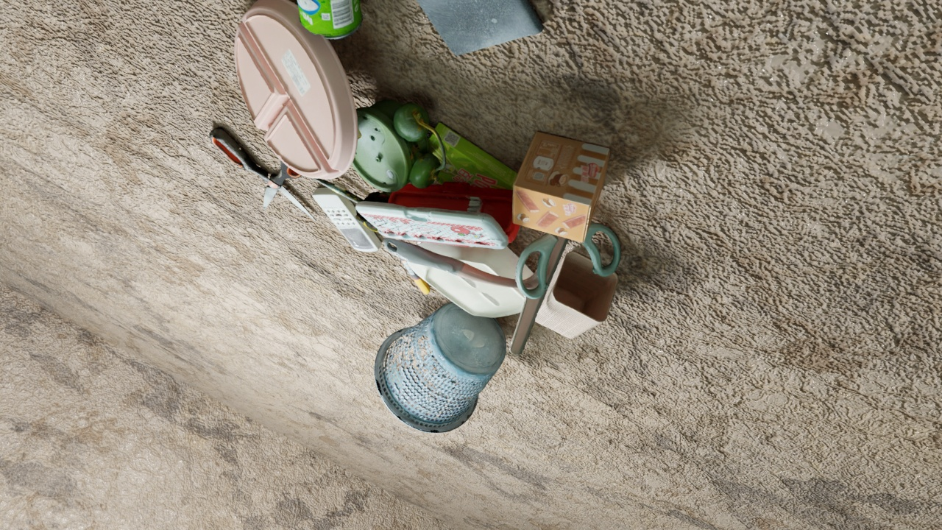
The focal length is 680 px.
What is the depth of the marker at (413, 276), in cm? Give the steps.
Opposite edges: (401, 262), (429, 292)
Real size across the view ≈ 7.5 cm
Size in pixels = √((429 − 401)² + (292 − 262)²) = 41 px
Distance from the camera = focal length × real size / size in pixels = 680 × 7.5 / 41 = 124.4 cm
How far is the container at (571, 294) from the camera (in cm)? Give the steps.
Opposite edges: (588, 258), (553, 330)
Real size across the view ≈ 12.3 cm
Size in pixels = √((588 − 553)² + (330 − 258)²) = 80 px
Distance from the camera = focal length × real size / size in pixels = 680 × 12.3 / 80 = 104.5 cm
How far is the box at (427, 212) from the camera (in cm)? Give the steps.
Opposite edges: (357, 210), (519, 226)
Real size across the view ≈ 21.3 cm
Size in pixels = √((519 − 357)² + (226 − 210)²) = 163 px
Distance from the camera = focal length × real size / size in pixels = 680 × 21.3 / 163 = 88.9 cm
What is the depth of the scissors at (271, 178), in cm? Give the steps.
Opposite edges: (215, 126), (314, 220)
Real size across the view ≈ 22.7 cm
Size in pixels = √((314 − 215)² + (220 − 126)²) = 137 px
Distance from the camera = focal length × real size / size in pixels = 680 × 22.7 / 137 = 112.7 cm
